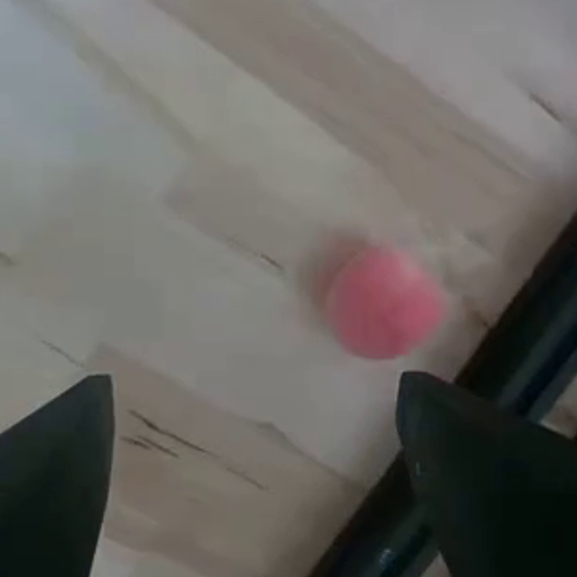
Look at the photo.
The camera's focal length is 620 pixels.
the loose pink ball distance from viewpoint (meters)	0.194
the loose pink ball width (real) (meters)	0.035
